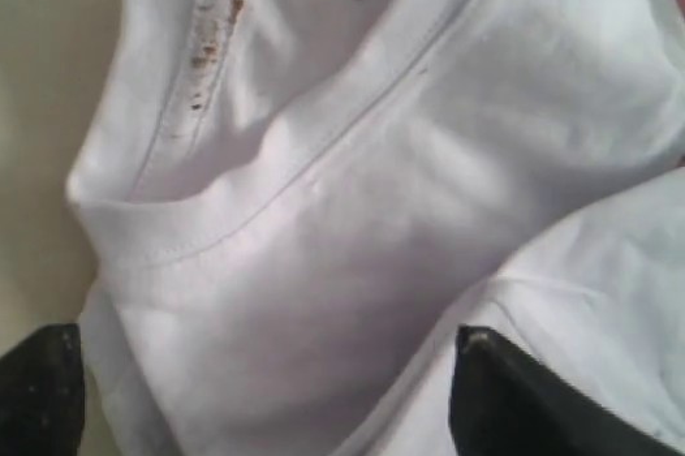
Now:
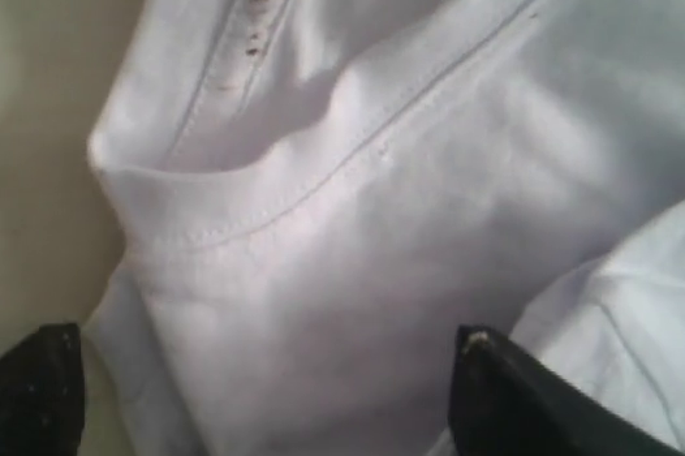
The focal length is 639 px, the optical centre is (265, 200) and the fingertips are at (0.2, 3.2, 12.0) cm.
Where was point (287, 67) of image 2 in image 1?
[227, 117]
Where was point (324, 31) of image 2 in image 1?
[255, 90]
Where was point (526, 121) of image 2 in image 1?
[430, 156]
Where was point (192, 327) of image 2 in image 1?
[154, 331]
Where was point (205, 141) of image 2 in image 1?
[161, 179]
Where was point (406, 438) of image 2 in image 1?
[339, 421]
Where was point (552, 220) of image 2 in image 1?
[460, 237]
